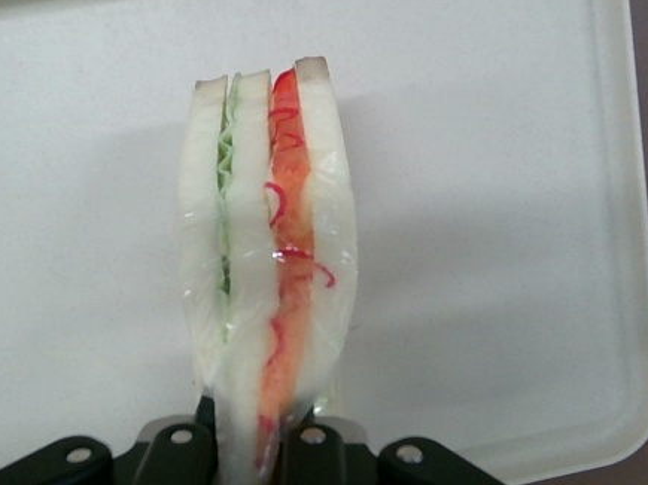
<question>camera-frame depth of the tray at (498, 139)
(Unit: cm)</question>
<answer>The tray at (498, 139) sits 27.1 centimeters from the camera.</answer>
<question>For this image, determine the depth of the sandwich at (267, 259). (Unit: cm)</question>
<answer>The sandwich at (267, 259) appears at a camera distance of 15.2 centimeters.</answer>
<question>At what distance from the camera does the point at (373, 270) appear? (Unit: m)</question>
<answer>The camera sees the point at (373, 270) at a depth of 0.275 meters.</answer>
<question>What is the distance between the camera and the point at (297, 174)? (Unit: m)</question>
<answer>The range from the camera to the point at (297, 174) is 0.170 meters.</answer>
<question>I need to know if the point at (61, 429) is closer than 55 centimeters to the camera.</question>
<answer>yes</answer>
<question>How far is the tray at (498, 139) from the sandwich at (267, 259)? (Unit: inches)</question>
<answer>The direct distance between the tray at (498, 139) and the sandwich at (267, 259) works out to 6.4 inches.</answer>
